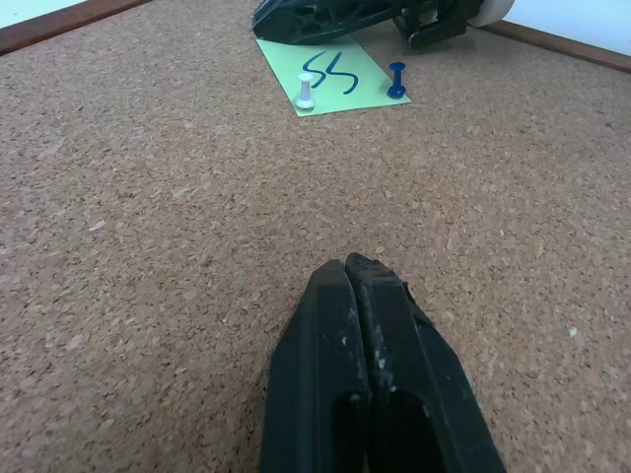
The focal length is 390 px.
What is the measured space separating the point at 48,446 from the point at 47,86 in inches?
5.50

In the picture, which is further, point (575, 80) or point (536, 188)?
point (575, 80)

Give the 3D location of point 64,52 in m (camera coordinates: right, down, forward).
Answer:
(-0.113, -0.084, 0.171)

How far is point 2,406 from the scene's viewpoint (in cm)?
8.0

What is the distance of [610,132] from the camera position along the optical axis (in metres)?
0.168

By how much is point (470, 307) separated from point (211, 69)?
0.479 ft

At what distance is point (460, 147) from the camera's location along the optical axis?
15.1 centimetres

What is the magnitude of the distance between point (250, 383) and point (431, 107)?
0.136 m

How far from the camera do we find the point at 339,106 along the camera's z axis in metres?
0.161

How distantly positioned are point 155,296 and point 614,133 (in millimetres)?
195

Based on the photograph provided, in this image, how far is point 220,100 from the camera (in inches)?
6.18

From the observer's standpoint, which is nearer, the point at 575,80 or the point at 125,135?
the point at 125,135

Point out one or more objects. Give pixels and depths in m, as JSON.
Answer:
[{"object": "blue pin", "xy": [396, 80], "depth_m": 0.167}, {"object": "white pin", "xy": [307, 91], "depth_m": 0.156}]

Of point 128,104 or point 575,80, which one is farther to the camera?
point 575,80

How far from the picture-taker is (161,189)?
122 millimetres

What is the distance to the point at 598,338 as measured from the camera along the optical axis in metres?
0.103

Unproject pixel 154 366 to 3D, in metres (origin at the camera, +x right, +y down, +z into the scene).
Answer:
(-0.037, 0.029, 0.088)

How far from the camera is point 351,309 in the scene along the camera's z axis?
2.89 inches
